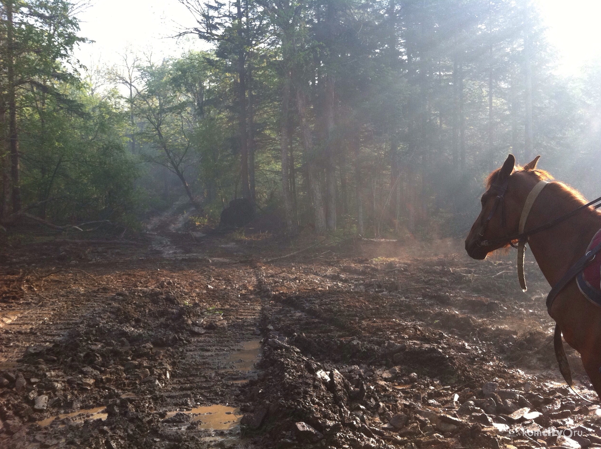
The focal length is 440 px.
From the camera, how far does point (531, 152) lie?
24.6 meters

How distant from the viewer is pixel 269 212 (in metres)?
33.6

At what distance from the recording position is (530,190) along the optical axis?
3.65 meters

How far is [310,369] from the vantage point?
5332mm

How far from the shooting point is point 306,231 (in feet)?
87.1

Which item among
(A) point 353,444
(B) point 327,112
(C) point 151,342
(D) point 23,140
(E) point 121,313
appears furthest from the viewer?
(B) point 327,112

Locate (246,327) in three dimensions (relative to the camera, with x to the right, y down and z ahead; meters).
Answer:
(-1.03, 1.94, 8.40)

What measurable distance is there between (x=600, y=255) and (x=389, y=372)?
337 centimetres

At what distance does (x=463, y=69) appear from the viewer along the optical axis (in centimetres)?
3253

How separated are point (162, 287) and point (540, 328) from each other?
27.9ft

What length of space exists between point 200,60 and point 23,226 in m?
20.6

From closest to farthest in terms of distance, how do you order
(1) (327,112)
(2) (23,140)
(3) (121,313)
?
1. (3) (121,313)
2. (2) (23,140)
3. (1) (327,112)

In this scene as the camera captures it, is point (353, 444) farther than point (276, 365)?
No

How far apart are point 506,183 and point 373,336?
4126 millimetres

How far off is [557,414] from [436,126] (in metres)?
24.2

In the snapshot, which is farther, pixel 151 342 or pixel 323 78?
pixel 323 78

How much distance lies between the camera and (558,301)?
10.7ft

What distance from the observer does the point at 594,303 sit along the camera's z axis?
2.95 meters

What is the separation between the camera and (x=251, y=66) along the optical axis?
32.2 metres

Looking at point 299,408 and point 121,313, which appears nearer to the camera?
point 299,408

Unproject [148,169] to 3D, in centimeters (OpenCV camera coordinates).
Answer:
(-1792, -652, 5262)

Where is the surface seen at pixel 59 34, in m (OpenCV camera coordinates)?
(-10.47, -8.24, 19.36)

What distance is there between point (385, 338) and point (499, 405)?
259cm
